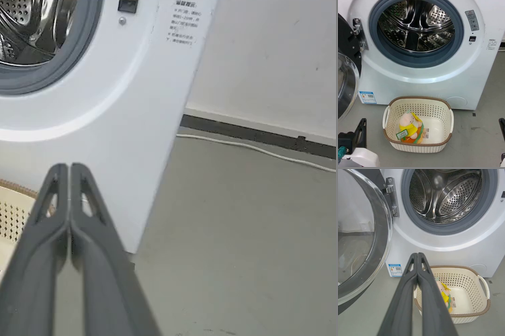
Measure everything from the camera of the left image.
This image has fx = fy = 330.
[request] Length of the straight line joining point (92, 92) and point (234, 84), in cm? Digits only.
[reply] 62.3
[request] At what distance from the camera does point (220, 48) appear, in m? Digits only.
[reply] 0.944
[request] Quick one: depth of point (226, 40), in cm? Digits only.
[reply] 93.1
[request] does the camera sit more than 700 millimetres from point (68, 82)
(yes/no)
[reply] no
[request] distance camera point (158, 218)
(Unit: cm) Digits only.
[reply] 80.1
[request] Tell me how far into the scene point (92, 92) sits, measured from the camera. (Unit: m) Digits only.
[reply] 0.465
